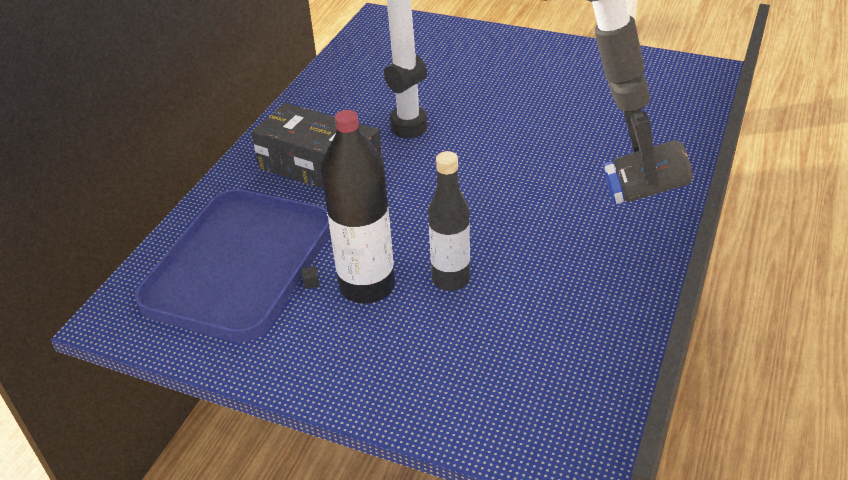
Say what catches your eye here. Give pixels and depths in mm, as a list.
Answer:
- bottle (449, 227): 1268 mm
- tray (235, 265): 1414 mm

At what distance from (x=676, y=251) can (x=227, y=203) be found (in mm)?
756

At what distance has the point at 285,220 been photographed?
1.491 metres

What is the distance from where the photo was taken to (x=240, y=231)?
4.841ft

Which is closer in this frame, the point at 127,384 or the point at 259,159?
the point at 259,159

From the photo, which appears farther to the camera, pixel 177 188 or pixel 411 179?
pixel 177 188

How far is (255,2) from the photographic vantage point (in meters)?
1.928

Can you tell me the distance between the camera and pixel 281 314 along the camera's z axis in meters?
1.334

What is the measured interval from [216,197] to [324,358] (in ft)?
1.335

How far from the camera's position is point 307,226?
147.7cm

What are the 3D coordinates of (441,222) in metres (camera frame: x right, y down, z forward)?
(0.025, -0.025, 1.265)

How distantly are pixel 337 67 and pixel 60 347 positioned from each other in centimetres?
83.1

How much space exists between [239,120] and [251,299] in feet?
2.396

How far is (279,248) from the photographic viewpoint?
1440 mm

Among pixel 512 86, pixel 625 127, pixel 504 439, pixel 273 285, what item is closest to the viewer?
pixel 504 439

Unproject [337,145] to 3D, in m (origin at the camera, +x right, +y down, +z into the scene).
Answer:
(-0.115, -0.126, 1.180)

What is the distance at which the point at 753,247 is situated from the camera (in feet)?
7.853

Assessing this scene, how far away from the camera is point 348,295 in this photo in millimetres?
1343
